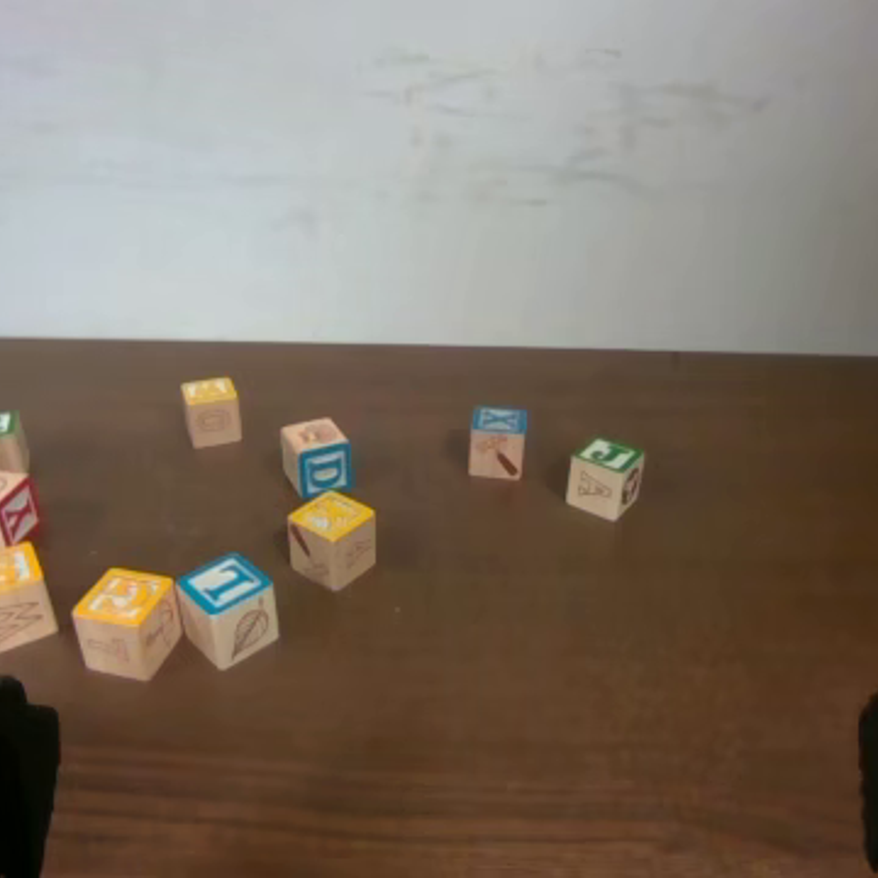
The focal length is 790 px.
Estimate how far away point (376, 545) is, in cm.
39.1
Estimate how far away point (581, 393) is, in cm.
57.1
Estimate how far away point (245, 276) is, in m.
0.620
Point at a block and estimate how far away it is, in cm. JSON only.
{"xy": [123, 613], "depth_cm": 31.9}
